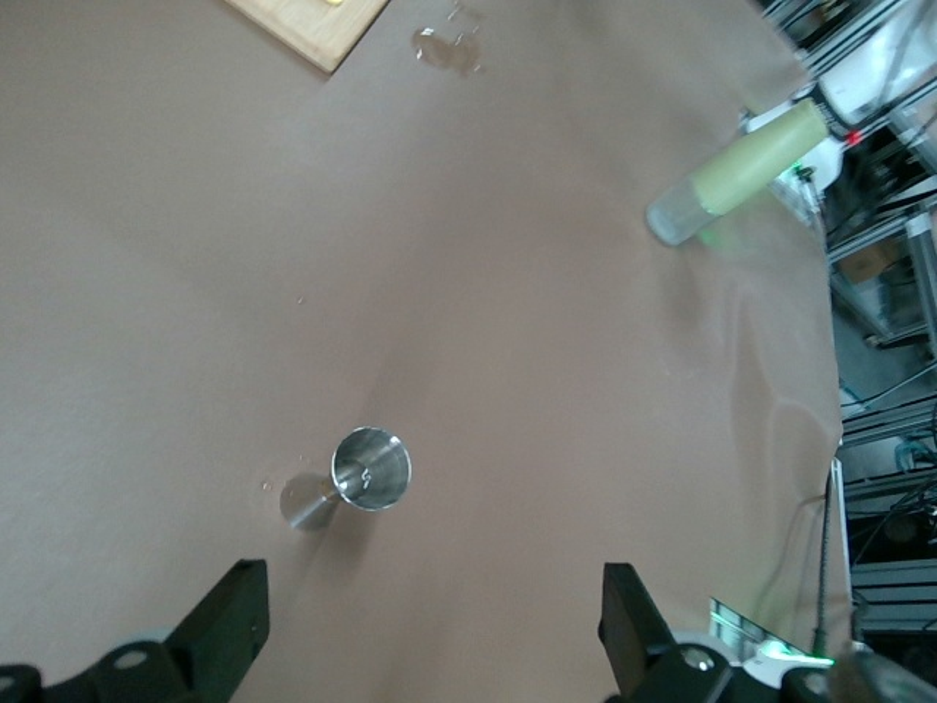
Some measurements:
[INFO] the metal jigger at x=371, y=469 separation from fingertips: 18 centimeters
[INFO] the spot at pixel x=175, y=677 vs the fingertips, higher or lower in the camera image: lower
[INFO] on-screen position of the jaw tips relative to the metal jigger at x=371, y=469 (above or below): below
